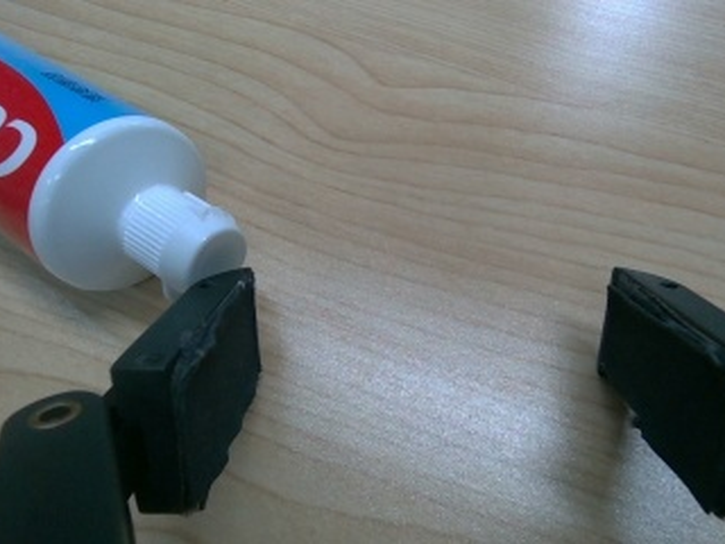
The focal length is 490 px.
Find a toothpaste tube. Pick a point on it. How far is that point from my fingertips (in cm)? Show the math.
Where the fingertips would meet: at (425, 300), depth ≈ 11.2 cm
Toothpaste tube: at (78, 173), depth ≈ 8.7 cm
Ahead = object depth - fingertip depth = 8.7 - 11.2 = -2.5 cm
Right of the fingertips ≈ -6.3 cm
Down from the fingertips ≈ -2.4 cm
Total distance = √(ahead² + right² + down²) = √((-2.5)² + (-6.3)² + (-2.4)²) = 7.2 cm
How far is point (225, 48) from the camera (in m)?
0.159
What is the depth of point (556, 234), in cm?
12.4
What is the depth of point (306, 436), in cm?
10.1
